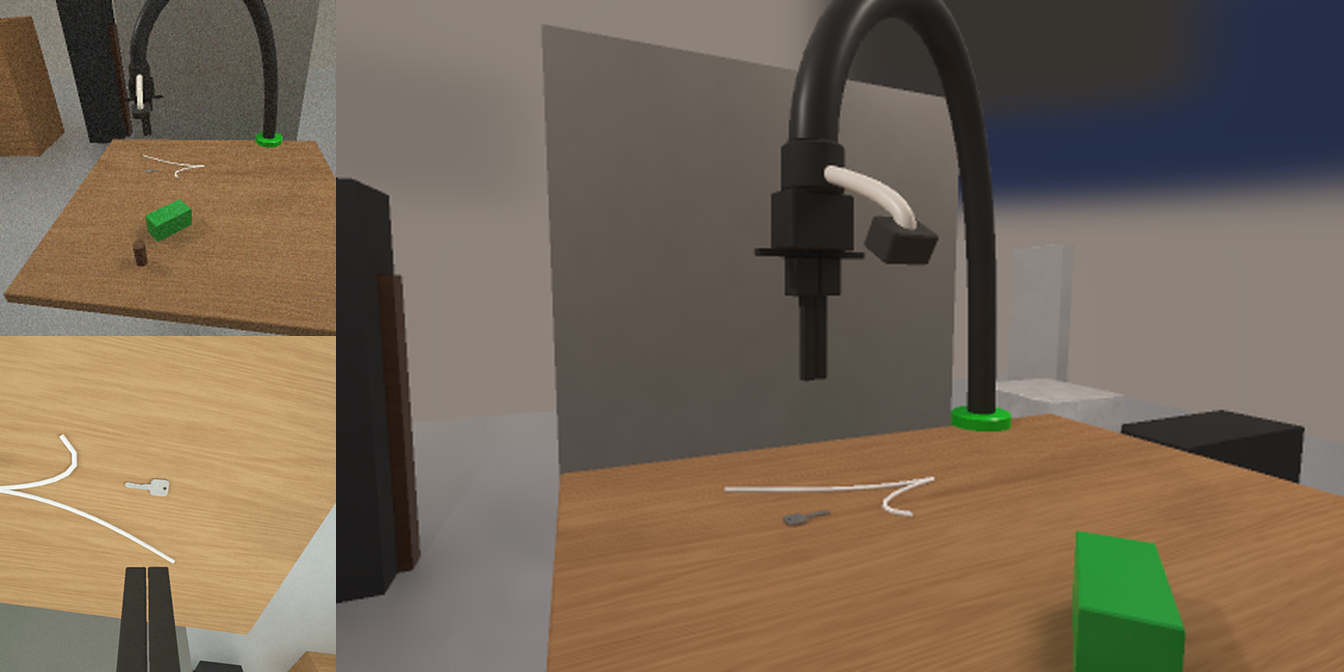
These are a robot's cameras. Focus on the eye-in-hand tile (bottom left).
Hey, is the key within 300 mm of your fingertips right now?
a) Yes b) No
a
